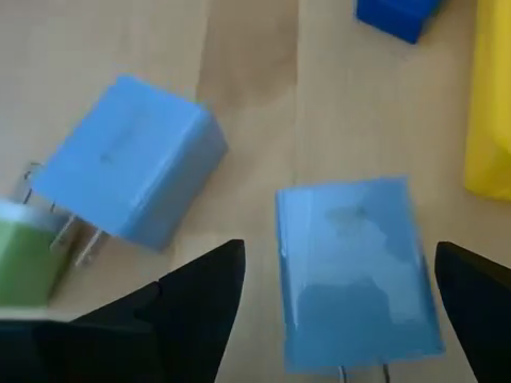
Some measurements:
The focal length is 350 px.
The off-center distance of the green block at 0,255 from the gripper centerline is 10.9 centimeters left.
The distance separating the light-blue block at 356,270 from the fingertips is 1.2 centimeters.
